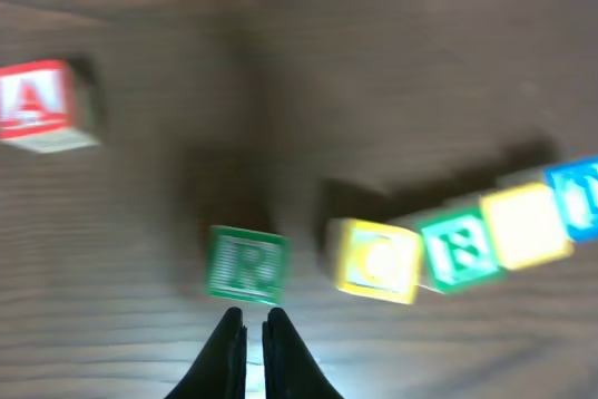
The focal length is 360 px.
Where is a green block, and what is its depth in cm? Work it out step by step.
Location: (463, 266)
Opposite edges: (449, 213), (470, 286)
Apparent span = sqrt((470 - 449)^2 + (286 - 213)^2) = 76 px
True span ≈ 3.1 cm
Distance from the camera = focal length * true span / apparent span = 360 * 3.1 / 76 = 14.7 cm
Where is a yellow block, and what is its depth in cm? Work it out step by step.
Location: (520, 212)
Opposite edges: (514, 187), (538, 263)
Apparent span = sqrt((538 - 514)^2 + (263 - 187)^2) = 80 px
True span ≈ 3.3 cm
Distance from the camera = focal length * true span / apparent span = 360 * 3.3 / 80 = 14.8 cm
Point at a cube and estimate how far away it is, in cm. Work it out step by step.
Location: (376, 249)
Opposite edges: (367, 296), (379, 224)
Apparent span = sqrt((379 - 367)^2 + (296 - 224)^2) = 73 px
True span ≈ 2.9 cm
Distance from the camera = focal length * true span / apparent span = 360 * 2.9 / 73 = 14.3 cm
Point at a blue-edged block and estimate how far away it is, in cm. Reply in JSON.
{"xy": [577, 177], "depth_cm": 15.1}
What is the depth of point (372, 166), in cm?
17.9
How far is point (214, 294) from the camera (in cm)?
14.3
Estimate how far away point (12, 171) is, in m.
0.174
